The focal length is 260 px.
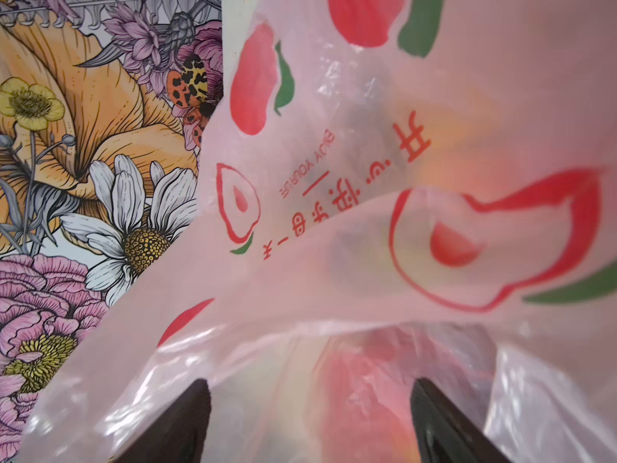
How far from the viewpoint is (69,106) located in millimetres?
388

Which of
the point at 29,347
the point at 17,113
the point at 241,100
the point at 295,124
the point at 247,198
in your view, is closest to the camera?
the point at 295,124

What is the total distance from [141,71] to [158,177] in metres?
0.156

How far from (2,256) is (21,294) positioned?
0.060 metres

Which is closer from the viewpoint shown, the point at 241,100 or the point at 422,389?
the point at 422,389

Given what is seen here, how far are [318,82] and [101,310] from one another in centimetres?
54.0

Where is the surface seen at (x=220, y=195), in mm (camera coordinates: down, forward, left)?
(-29, 236, 79)

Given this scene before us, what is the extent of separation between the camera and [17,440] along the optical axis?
424 millimetres

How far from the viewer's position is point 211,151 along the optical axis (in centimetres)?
22.2

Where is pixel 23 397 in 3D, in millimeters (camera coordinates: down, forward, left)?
(257, 419, 474)

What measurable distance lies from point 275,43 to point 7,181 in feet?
1.478

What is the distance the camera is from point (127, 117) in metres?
0.433

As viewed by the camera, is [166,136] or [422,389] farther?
[166,136]

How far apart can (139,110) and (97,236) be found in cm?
20.8

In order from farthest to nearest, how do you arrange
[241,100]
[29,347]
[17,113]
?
[29,347], [17,113], [241,100]

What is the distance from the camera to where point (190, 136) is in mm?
500

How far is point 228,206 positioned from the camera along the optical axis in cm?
23.2

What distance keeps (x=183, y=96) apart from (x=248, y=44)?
0.384 m

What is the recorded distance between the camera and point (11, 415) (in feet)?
1.356

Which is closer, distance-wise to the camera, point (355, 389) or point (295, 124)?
point (295, 124)

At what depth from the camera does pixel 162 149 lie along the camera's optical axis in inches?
18.69

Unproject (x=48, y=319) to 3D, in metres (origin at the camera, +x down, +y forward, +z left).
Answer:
(0.134, 0.419, 0.425)

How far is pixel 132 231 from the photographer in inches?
18.53
